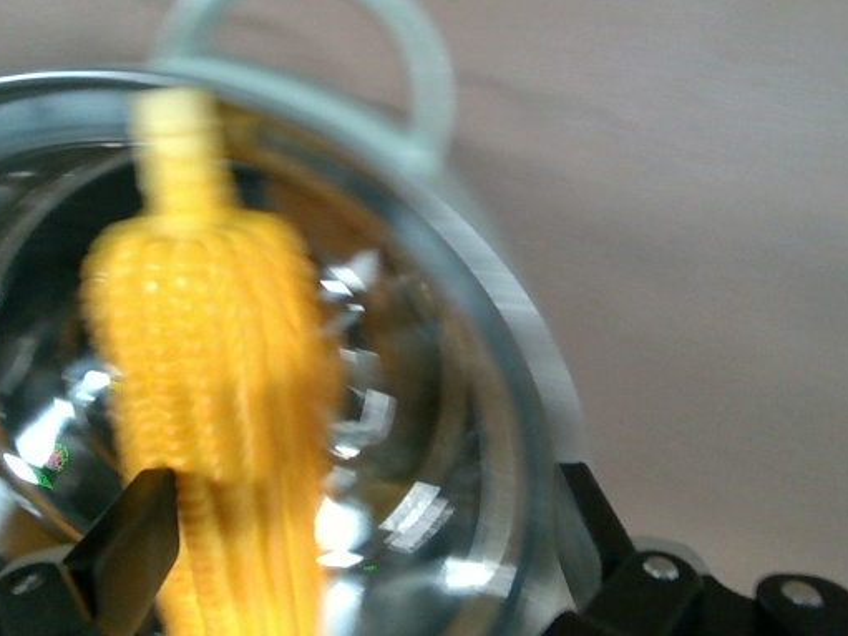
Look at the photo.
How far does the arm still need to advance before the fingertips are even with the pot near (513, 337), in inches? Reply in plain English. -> To be level with the pot near (513, 337), the gripper must still advance 0.4 in.
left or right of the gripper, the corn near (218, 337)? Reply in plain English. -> The lateral correction needed for the corn near (218, 337) is to the left.
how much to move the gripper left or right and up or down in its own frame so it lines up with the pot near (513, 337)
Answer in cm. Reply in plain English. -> The sideways and vertical offset from the gripper's axis to the pot near (513, 337) is 3.8 cm right and 3.3 cm up.
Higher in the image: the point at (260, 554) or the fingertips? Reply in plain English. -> The fingertips are higher in the image.
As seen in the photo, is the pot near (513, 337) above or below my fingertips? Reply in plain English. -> In the photo, the pot near (513, 337) is above the fingertips.
